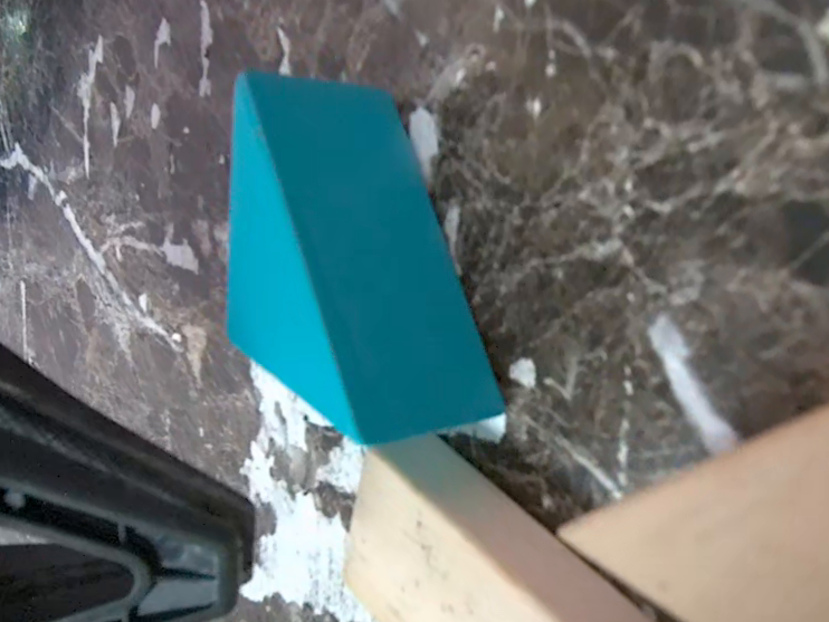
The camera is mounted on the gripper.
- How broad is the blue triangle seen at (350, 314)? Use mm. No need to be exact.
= 35
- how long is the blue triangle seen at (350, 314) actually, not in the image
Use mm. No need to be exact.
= 56
